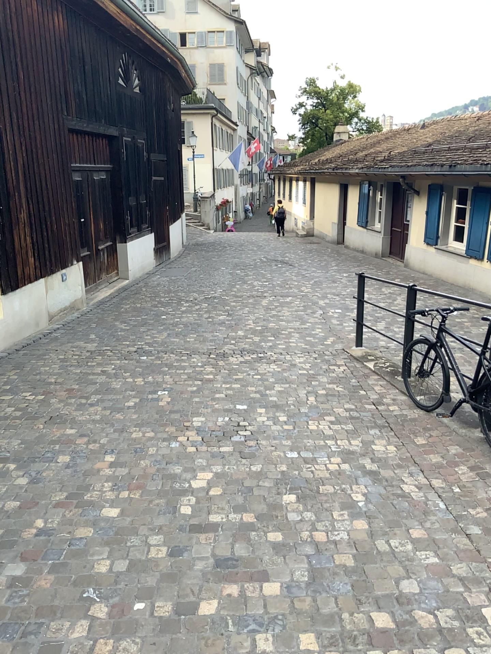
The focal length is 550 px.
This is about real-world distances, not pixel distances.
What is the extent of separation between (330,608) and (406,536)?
2.36 feet

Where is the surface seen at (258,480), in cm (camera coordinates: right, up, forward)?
(9, -103, 348)

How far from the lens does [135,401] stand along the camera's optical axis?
16.1ft

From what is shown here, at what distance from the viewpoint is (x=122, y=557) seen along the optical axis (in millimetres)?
2693

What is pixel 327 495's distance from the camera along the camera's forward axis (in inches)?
129

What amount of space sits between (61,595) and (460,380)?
3536 millimetres

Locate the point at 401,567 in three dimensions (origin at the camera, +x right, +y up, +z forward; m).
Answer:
(0.75, -1.18, 2.59)

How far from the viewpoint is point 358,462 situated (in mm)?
3732

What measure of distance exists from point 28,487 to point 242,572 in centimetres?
157

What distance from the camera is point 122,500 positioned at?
10.6 ft

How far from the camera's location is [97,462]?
12.2 ft

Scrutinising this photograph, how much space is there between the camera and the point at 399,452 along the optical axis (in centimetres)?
388

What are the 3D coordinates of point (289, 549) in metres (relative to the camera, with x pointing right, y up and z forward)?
(0.22, -1.16, 2.75)

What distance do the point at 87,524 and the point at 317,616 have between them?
1369 millimetres

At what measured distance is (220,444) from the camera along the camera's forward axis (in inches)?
158

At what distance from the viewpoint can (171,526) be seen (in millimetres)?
2963
